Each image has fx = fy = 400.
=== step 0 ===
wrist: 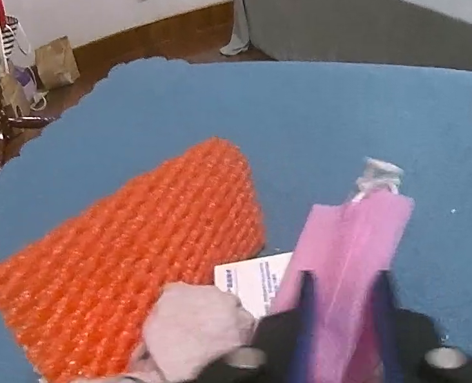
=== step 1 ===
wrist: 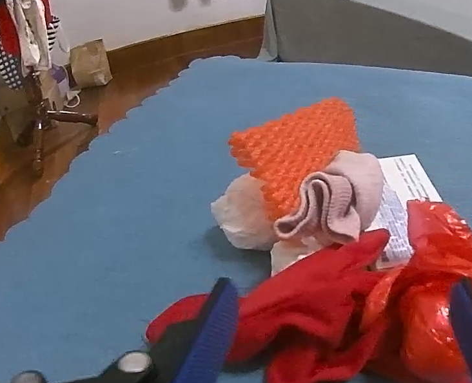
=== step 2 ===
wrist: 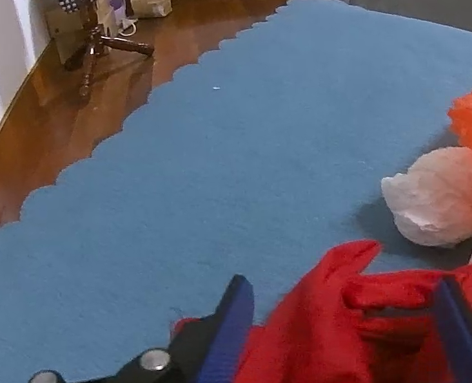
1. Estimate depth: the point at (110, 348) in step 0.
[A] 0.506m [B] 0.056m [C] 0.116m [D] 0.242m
[C] 0.116m
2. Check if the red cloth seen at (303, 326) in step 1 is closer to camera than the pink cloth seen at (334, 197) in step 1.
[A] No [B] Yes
[B] Yes
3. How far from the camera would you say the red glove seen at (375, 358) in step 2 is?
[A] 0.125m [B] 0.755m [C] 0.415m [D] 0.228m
[A] 0.125m
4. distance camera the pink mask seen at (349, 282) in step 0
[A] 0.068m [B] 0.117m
[B] 0.117m
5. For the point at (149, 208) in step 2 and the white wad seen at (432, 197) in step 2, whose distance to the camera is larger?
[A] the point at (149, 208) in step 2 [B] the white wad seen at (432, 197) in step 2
[A] the point at (149, 208) in step 2
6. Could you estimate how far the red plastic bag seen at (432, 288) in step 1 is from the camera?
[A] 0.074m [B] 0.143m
[B] 0.143m
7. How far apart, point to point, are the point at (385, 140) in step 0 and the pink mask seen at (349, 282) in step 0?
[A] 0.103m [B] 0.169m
[B] 0.169m
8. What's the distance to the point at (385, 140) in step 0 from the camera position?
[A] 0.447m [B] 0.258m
[B] 0.258m
